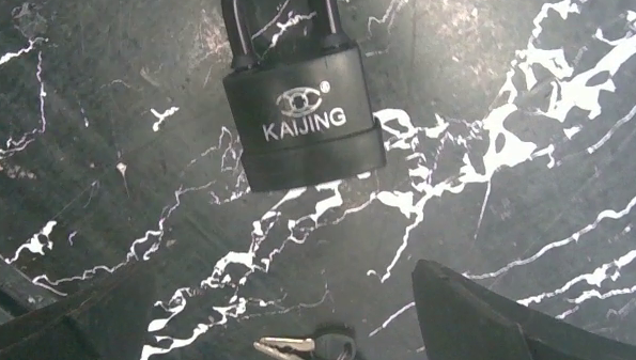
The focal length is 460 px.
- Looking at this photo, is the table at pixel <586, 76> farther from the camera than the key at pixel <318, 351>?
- nope
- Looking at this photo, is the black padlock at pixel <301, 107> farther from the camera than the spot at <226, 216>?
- nope
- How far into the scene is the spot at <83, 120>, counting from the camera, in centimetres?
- It's 20.4 centimetres away.
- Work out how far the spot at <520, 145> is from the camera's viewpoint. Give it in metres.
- The depth is 0.206 metres.
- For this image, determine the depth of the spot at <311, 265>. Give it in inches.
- Estimated at 9.3 inches.
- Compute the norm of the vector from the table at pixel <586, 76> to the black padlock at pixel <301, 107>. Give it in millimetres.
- Around 116 millimetres, point to point.
